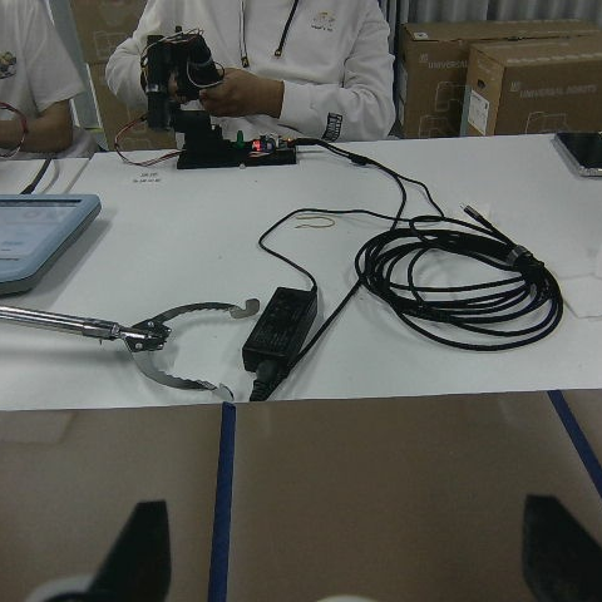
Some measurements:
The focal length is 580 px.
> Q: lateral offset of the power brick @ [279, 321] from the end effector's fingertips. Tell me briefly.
Best guess: 3.4 cm left.
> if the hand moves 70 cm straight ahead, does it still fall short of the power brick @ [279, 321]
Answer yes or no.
no
